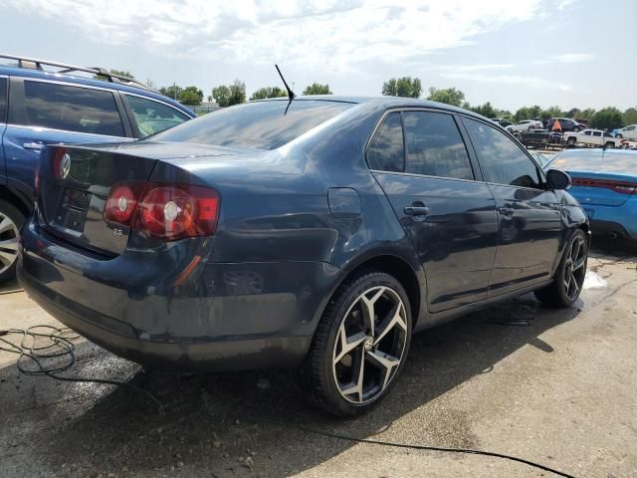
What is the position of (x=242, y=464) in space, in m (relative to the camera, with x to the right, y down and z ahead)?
(-0.32, 0.96, 2.29)

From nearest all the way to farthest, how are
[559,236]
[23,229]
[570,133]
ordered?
[23,229] < [559,236] < [570,133]

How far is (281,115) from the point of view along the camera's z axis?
305 cm

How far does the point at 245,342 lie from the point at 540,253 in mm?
2792

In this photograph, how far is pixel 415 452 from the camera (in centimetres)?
247

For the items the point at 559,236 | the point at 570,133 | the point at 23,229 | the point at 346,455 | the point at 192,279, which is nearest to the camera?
the point at 192,279

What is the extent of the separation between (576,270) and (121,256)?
426 cm

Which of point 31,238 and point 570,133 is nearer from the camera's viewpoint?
point 31,238

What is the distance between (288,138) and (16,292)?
9.80 feet

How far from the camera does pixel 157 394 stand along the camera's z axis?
2.83 metres

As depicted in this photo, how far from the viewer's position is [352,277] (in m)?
2.59

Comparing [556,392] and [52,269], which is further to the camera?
[556,392]

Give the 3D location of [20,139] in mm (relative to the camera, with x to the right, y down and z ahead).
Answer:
(-2402, -798, 4340)

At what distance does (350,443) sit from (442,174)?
1627 millimetres

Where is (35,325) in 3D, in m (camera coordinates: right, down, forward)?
(-1.94, 0.59, 3.70)

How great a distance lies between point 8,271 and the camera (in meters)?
4.36

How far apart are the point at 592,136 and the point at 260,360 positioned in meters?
48.3

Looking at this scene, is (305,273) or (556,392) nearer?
(305,273)

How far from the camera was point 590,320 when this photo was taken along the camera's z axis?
15.2ft

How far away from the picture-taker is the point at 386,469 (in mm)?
2328

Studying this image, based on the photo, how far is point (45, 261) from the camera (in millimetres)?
2475

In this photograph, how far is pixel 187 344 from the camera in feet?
6.84

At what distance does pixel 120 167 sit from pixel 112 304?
569mm
